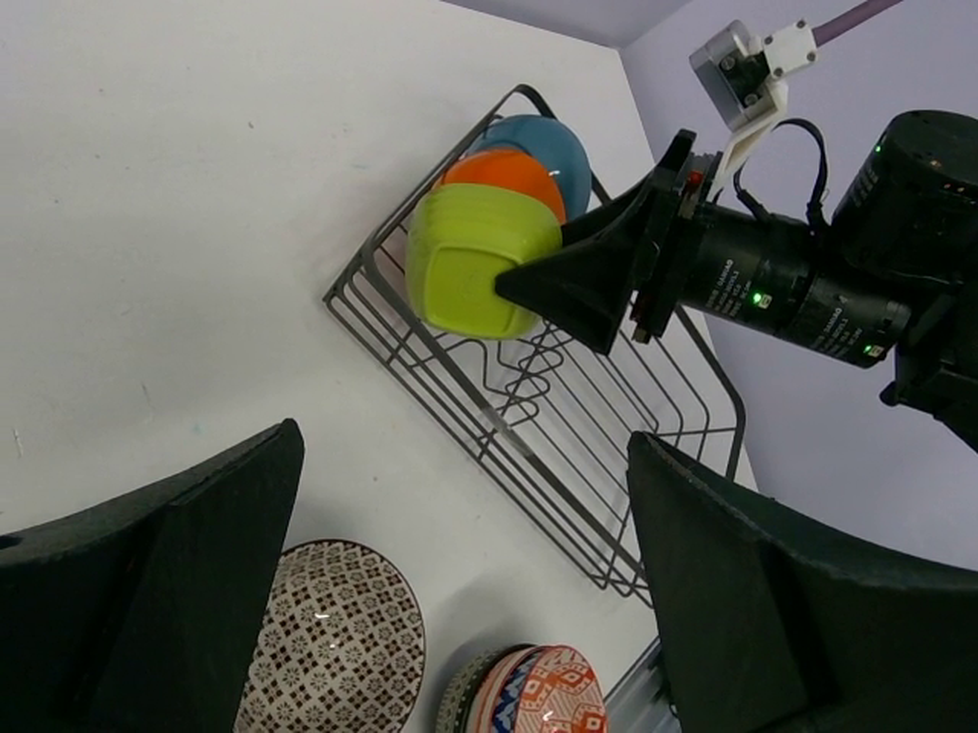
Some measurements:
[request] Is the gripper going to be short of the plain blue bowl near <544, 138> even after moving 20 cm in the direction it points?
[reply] Yes.
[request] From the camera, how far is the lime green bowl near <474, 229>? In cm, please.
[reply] Estimated at 35 cm.
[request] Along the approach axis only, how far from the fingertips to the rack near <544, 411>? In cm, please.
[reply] I'd say 26 cm.
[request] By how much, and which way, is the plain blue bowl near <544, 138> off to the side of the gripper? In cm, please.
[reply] Roughly 5 cm to the right.
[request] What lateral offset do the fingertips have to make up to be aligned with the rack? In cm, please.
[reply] For the rack: 6 cm to the right.
